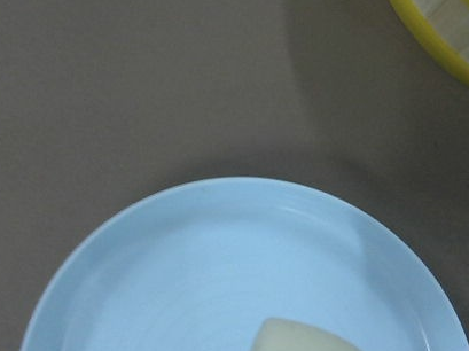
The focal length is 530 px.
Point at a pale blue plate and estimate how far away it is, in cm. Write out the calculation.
Position in the image: (147, 320)
Endpoints: (37, 307), (451, 307)
Span in pixels = 451 - 37 = 414 px
Physical span ~ 16.1 cm
Distance from the camera = focal length * physical span / span in pixels = 530 * 16.1 / 414 = 20.6 cm
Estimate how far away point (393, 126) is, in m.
0.227
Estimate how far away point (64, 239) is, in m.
0.228
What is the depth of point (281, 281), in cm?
21.9
